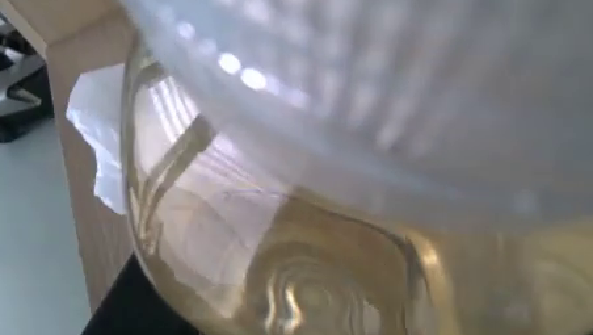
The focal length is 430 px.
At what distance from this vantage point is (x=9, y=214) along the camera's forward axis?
172.3 cm

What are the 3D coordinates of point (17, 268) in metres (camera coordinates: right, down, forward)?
(-1.012, 0.368, 1.552)

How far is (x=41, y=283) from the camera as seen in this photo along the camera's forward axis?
4.891 feet

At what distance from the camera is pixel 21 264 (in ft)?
5.118

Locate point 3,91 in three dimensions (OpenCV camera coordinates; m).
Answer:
(-1.253, -0.326, 1.820)

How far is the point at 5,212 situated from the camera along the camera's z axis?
1738mm

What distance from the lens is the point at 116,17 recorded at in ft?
2.307

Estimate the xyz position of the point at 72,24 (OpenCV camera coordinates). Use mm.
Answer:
(-365, -234, 695)

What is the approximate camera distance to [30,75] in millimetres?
1867

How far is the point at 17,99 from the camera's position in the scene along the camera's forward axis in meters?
1.856

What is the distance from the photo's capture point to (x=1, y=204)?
1767 mm

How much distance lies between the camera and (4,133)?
192.7 centimetres
